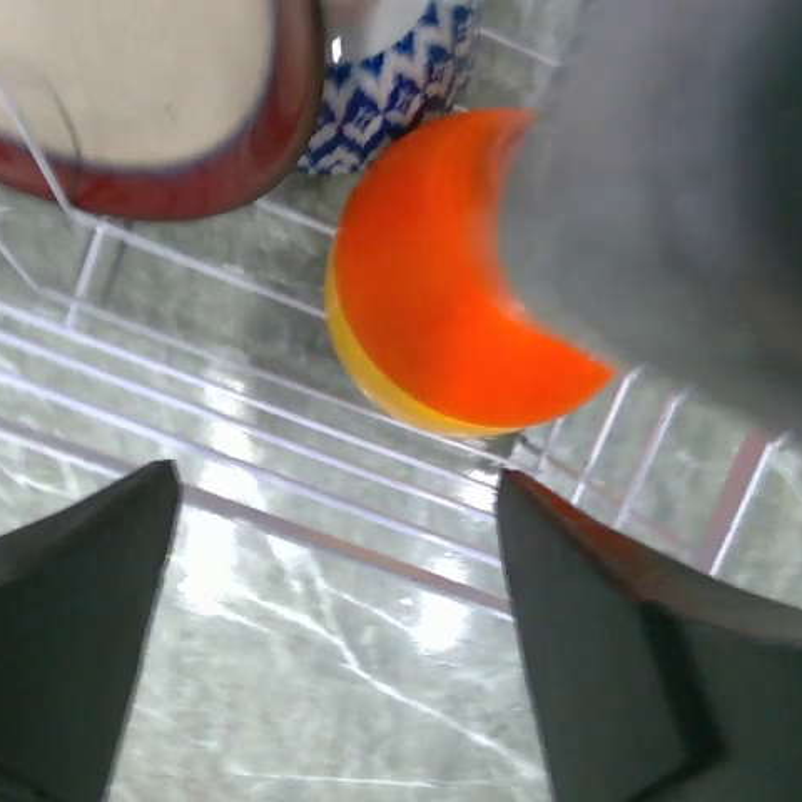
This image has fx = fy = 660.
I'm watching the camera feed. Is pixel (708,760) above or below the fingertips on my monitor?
Below
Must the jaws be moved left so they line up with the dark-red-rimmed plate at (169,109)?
Yes
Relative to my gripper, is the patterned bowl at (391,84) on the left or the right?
right
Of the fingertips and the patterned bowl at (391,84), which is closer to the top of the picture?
The patterned bowl at (391,84)
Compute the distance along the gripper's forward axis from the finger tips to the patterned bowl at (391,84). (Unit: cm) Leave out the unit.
13
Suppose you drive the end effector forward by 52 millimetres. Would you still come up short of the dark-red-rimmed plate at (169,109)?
Yes
